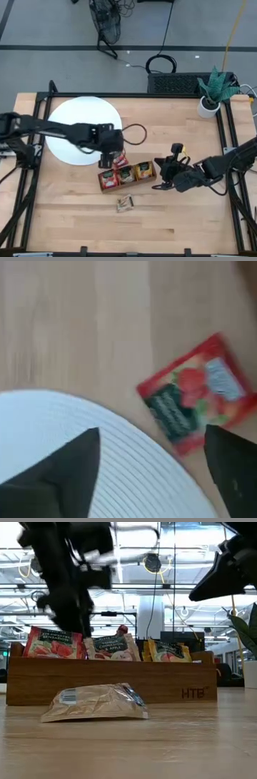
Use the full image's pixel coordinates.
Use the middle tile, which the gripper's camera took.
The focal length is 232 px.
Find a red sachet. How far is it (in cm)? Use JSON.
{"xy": [202, 401], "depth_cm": 17.7}
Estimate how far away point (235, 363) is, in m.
0.173
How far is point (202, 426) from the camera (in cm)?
17.6
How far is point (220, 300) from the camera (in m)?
0.177
